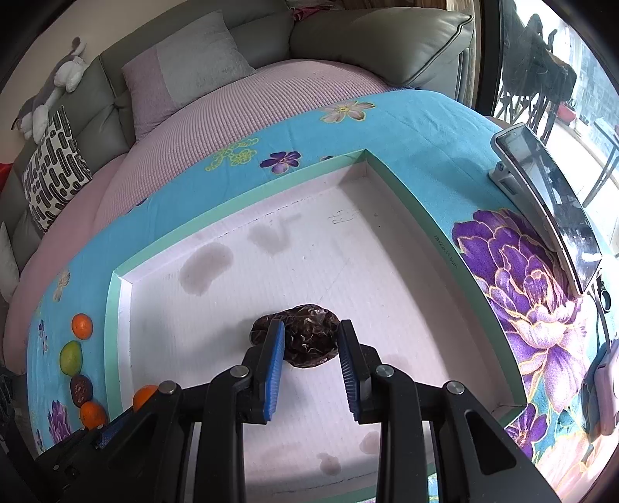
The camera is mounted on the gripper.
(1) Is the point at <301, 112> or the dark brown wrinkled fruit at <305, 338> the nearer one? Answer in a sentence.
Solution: Between the point at <301, 112> and the dark brown wrinkled fruit at <305, 338>, the one that comes first in depth is the dark brown wrinkled fruit at <305, 338>.
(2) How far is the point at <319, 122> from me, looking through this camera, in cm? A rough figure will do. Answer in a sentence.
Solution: From the lens, the point at <319, 122> is about 28 cm away.
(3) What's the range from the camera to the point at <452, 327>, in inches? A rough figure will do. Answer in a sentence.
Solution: The camera sees the point at <452, 327> at a depth of 5 in.
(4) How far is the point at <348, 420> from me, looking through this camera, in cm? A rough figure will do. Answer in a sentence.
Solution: The estimated depth of the point at <348, 420> from the camera is 12 cm.
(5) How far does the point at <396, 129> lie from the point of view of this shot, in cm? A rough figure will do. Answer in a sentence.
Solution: The distance from the camera to the point at <396, 129> is 24 cm.
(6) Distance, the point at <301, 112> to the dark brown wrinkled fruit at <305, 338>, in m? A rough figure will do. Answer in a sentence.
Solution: The real-world distance between the point at <301, 112> and the dark brown wrinkled fruit at <305, 338> is approximately 0.36 m.
